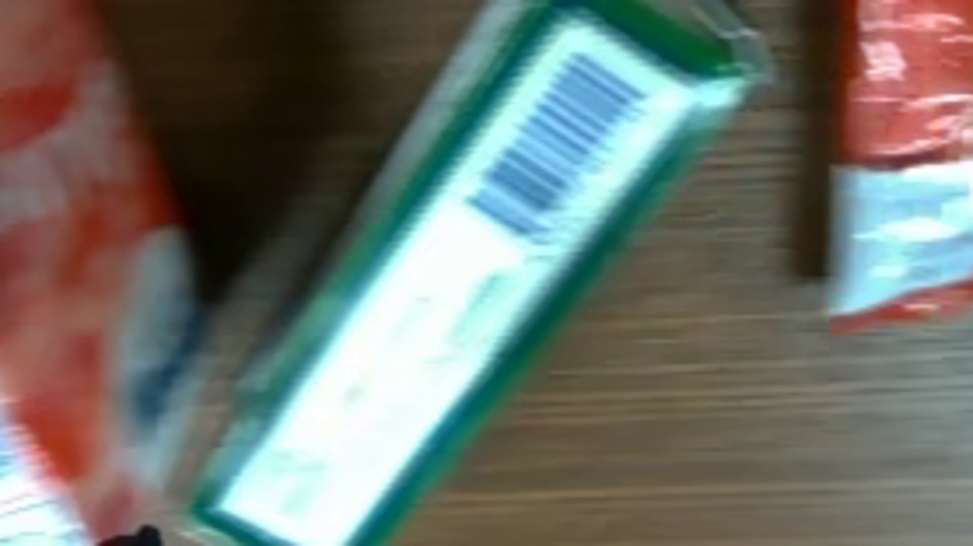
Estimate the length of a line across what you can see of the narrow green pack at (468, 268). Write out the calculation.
Physical size ~ 2.7 cm
Opposite edges: (371, 190), (551, 335)
Size in pixels = sqrt((551 - 371)**2 + (335 - 190)**2) = 231 px
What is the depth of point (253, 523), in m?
0.147
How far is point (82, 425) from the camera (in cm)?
12.0
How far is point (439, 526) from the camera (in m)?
0.192
